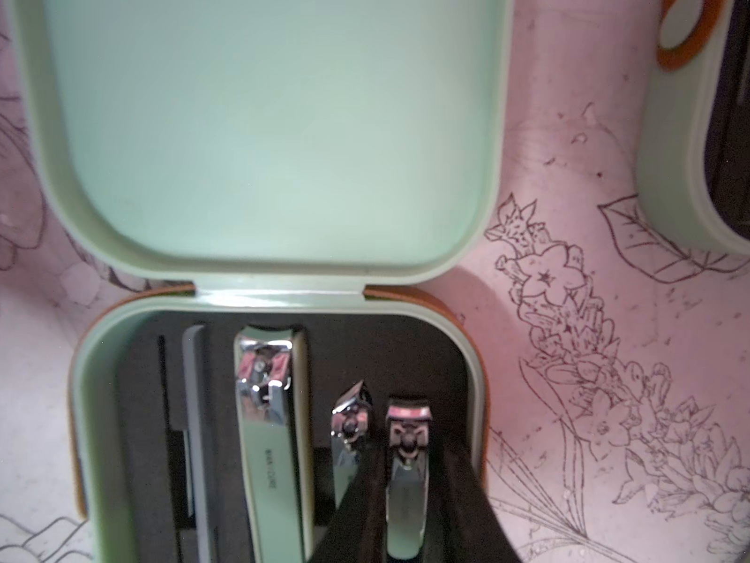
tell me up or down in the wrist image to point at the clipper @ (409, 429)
Up, in the image.
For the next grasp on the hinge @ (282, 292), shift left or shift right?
That's left.
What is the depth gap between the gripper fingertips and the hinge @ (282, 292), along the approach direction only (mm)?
About 8 millimetres.
